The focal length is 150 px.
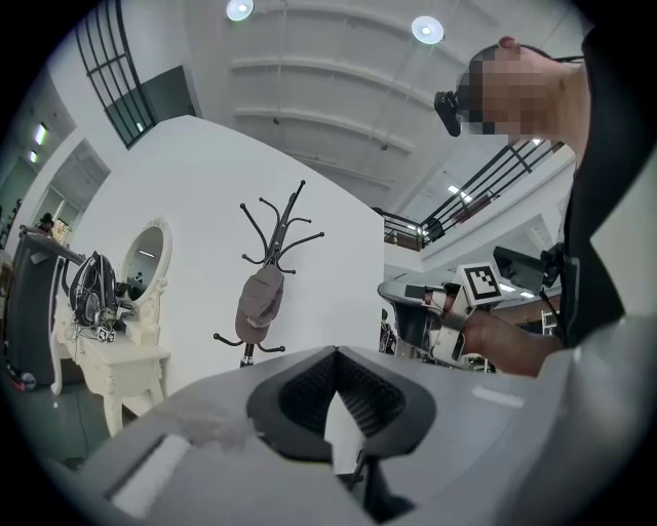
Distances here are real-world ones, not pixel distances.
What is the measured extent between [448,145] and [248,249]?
4.839 meters

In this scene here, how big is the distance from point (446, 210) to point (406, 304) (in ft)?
13.458

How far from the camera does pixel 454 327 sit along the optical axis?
17.6cm

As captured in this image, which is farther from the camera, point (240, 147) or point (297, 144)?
point (297, 144)

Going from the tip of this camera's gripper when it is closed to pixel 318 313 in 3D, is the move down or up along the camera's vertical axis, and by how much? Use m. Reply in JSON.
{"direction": "down", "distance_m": 0.231}

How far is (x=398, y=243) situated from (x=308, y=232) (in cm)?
285.1

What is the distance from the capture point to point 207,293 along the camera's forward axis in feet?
2.618

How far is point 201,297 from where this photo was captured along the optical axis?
782 mm

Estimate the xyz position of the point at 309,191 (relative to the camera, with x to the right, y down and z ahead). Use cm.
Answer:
(-17.1, -60.2, 119.1)

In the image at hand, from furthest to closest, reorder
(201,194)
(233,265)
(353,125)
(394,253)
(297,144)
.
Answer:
1. (297,144)
2. (353,125)
3. (394,253)
4. (201,194)
5. (233,265)

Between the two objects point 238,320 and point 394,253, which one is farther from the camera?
point 394,253

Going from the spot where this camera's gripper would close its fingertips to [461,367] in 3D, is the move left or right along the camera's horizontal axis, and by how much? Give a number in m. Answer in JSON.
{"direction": "right", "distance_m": 0.186}

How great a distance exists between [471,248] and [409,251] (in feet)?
4.074

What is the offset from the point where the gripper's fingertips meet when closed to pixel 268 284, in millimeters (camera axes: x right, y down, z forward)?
(-198, 5, 344)

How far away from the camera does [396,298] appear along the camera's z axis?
23.9cm

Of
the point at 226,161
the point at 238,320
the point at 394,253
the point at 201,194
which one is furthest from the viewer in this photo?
the point at 394,253

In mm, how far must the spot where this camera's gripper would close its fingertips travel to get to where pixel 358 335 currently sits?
870

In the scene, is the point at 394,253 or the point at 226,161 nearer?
the point at 226,161

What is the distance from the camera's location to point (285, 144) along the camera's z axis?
169.36 inches

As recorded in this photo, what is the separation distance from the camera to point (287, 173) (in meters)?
1.231

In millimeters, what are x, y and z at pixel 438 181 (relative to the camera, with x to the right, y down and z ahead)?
(3706, -2870, 4290)

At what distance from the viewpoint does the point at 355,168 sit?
15.888 ft

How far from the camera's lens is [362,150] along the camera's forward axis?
4.180 meters

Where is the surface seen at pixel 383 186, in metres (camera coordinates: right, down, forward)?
(1.955, -2.907, 5.203)

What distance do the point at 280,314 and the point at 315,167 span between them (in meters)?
5.526

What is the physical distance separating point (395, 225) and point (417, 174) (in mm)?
2056

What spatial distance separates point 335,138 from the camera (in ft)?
13.007
